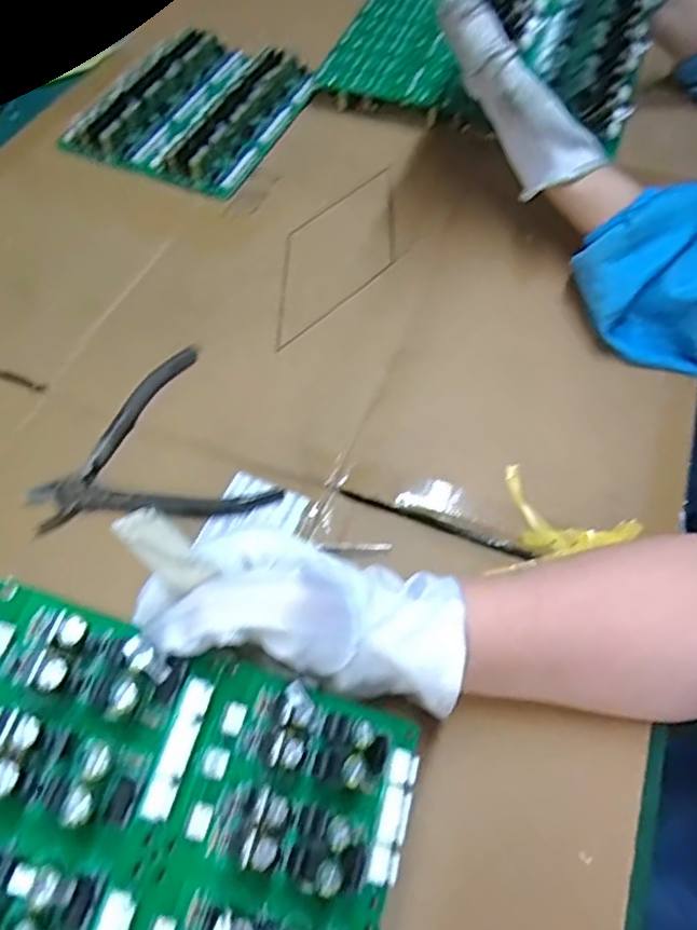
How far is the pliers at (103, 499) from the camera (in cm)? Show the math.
Opposite edges: (27, 502), (284, 492)
Real size parallel to the image plane ≈ 16.2 cm
Apparent size = sqrt((284 - 27)^2 + (502 - 492)^2) = 257 px
Focal length ≈ 640 px
Distance from the camera = focal length * real size / apparent size = 640 * 16.2 / 257 = 40.3 cm
